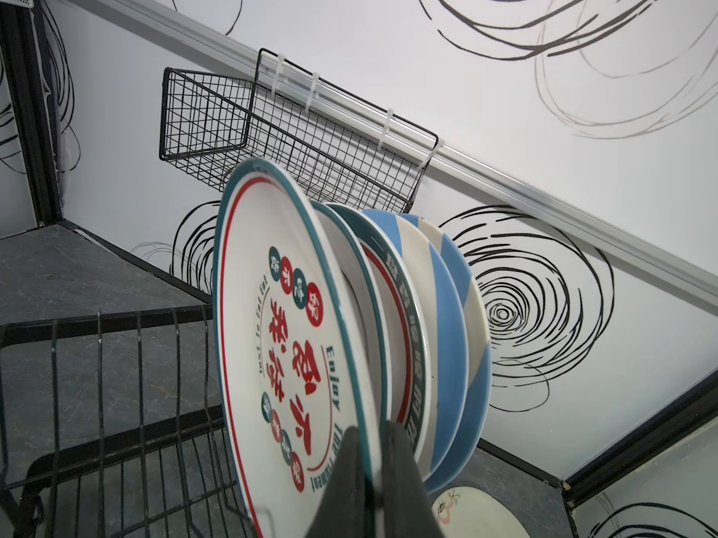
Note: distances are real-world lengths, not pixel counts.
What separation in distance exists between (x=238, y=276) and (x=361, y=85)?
13.19 inches

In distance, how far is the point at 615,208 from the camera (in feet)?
1.259

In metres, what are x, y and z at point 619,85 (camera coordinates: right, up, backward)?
(0.302, 0.199, -0.335)

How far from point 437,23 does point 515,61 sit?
0.343ft

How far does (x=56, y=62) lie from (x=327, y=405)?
0.776m

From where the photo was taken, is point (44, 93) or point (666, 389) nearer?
point (666, 389)

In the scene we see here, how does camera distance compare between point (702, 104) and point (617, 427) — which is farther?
point (617, 427)

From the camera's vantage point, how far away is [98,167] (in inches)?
24.32

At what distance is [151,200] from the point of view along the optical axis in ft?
2.007

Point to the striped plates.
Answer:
(449, 326)

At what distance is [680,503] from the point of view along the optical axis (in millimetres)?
425

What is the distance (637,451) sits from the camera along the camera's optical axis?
48.7 centimetres

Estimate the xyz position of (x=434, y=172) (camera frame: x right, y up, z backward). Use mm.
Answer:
(111, 133, -438)

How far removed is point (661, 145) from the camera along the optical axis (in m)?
0.345

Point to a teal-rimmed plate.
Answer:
(398, 316)

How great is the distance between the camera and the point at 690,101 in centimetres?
32.2

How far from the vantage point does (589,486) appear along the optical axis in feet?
1.785

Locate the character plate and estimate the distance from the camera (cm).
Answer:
[277, 326], 17.2 cm

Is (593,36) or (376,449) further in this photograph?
(593,36)

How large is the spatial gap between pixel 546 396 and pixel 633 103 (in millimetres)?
442
